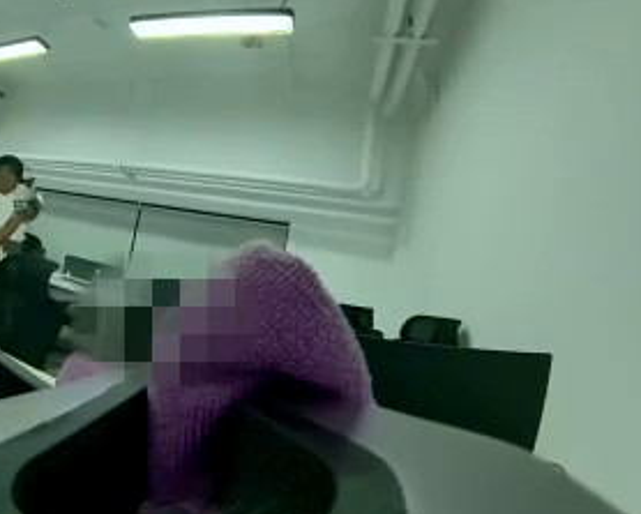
**What's the z-distance of the spot at pixel <441, 321> from the camera? Roughly is fine.**
about 6 ft

**Please tell me whether the cloth at <243, 360> or the spot at pixel <351, 72> is farther from the camera.**
the spot at pixel <351, 72>

**Length of the straight line joining the cloth at <243, 360> and the spot at pixel <79, 171>? Roughly is fine.**
about 14 ft

